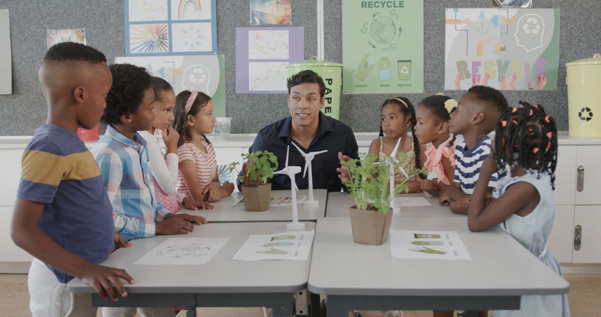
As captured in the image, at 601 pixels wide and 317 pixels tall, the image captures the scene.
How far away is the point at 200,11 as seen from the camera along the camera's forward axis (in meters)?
3.08

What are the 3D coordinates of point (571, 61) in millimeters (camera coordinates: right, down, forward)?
(1557, -559, 3008)

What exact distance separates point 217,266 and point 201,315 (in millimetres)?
1371

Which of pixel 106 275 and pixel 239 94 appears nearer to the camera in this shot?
pixel 106 275

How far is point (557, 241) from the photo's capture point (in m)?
2.72

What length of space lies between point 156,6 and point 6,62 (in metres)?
1.01

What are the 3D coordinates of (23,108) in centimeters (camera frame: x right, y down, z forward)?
(-172, -31, 325)

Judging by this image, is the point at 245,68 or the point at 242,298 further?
the point at 245,68

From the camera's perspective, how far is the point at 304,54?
3.08 m

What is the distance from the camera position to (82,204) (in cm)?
111

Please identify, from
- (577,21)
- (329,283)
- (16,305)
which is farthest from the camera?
(577,21)

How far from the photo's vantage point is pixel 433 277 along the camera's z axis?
101 cm

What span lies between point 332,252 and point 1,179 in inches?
93.3

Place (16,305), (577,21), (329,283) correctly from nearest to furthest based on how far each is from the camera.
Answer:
(329,283), (16,305), (577,21)

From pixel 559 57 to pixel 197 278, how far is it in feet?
8.94

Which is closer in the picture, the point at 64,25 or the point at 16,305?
the point at 16,305

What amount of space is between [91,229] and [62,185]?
119 mm

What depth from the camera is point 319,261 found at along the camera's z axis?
1111mm

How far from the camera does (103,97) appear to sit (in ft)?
3.77

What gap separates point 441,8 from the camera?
3.01 m

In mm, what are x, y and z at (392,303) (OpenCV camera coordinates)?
(171, 270, 972)

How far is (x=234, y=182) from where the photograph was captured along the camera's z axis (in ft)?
9.48

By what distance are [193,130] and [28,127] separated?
1765mm
